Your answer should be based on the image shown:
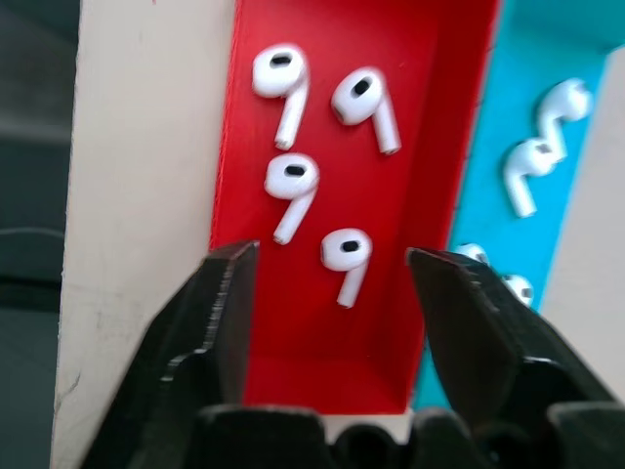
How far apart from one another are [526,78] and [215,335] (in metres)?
0.155

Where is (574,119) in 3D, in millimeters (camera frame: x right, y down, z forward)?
(107, -46, 153)

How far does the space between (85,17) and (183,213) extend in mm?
69

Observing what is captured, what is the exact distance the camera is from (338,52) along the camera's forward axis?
0.436 ft

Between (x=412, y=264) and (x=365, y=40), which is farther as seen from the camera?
(x=365, y=40)

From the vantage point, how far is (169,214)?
13.7cm

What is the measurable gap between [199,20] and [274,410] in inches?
4.88

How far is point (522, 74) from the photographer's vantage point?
0.490ft

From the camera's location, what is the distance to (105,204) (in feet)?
0.435

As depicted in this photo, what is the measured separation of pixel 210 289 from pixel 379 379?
0.101m

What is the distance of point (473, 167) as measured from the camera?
154mm

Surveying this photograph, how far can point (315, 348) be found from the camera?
0.155 meters

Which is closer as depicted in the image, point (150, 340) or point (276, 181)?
point (150, 340)

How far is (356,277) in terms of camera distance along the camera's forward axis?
0.485 feet

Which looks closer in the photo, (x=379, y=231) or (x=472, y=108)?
(x=472, y=108)

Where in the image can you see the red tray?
[430,147]

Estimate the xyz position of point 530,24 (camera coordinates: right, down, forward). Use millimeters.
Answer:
(84, -79, 144)

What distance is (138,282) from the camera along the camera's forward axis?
0.140m
